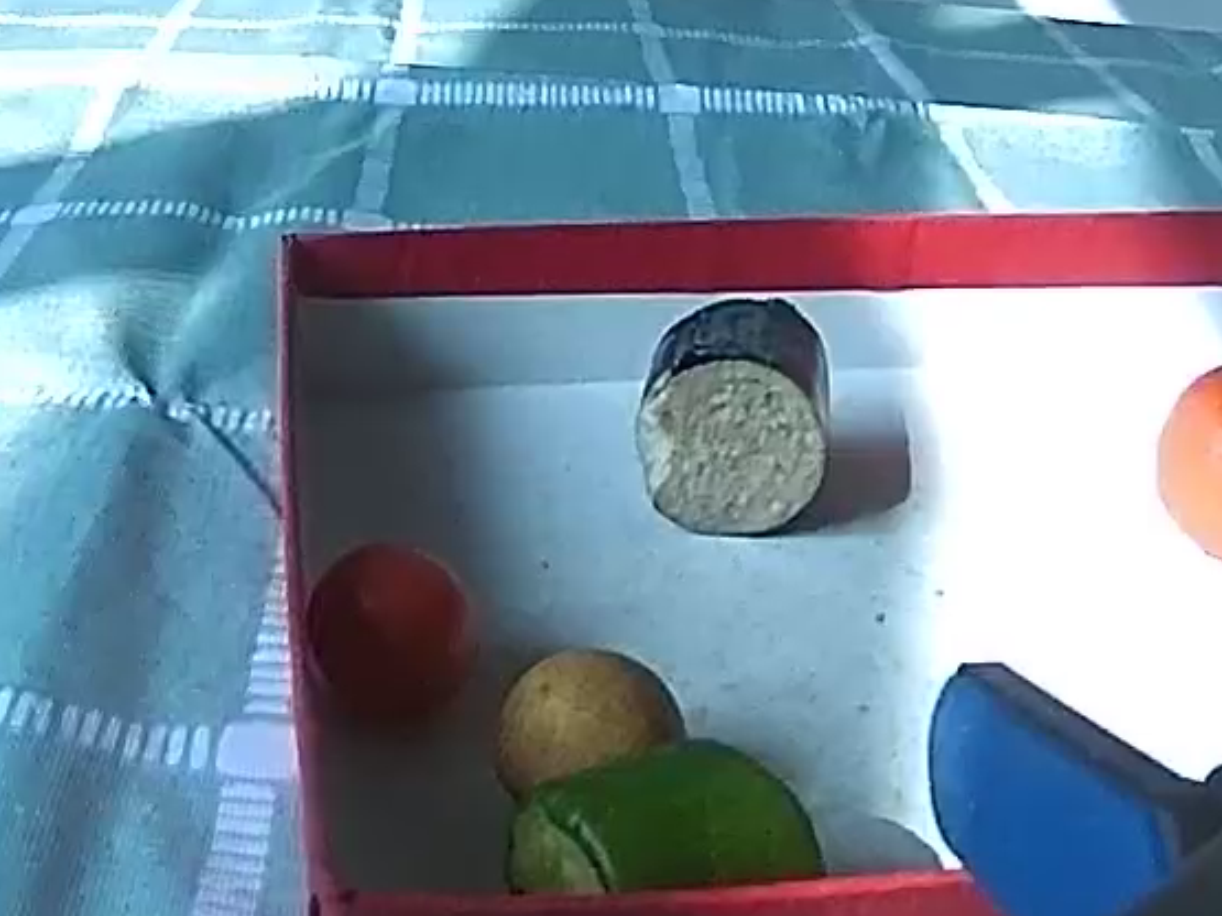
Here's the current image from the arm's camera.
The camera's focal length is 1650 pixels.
Operator: Turn this picture upside down. Is the red tomato seen at <384, 617> then on the right or left of the green chunk seen at <679, 815>?
[A] left
[B] right
Robot: B
Operator: Would the red tomato seen at <384, 617> have to shift right in the image to move horizontally toward the green chunk seen at <679, 815>?
[A] no
[B] yes
Robot: B
